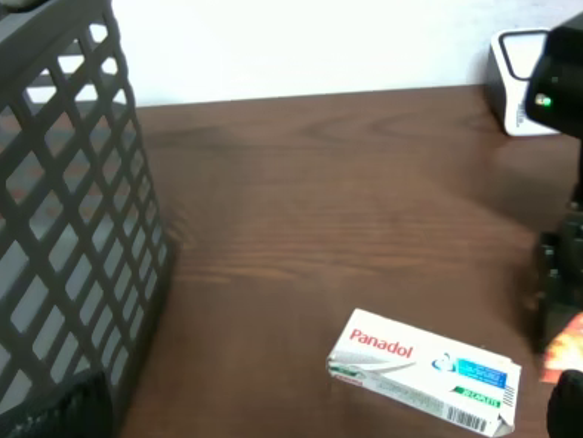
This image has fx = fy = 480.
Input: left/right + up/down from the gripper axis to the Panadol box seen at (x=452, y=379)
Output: 0.084 m right / 0.167 m down
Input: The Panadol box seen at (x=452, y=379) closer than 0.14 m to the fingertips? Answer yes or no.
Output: No
